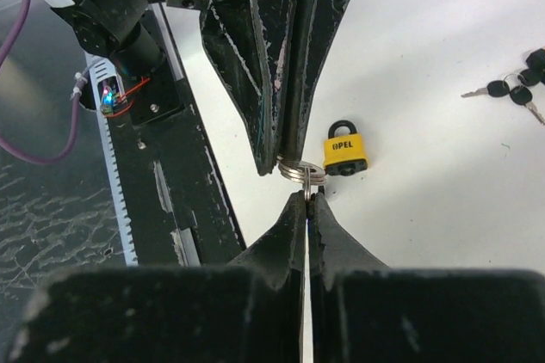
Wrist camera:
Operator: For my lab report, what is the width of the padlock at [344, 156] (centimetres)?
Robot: About 4 cm
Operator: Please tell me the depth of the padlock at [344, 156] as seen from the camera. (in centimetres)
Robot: About 40 cm
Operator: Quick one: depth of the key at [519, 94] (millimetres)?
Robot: About 429 mm
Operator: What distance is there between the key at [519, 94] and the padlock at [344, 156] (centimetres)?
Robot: About 22 cm
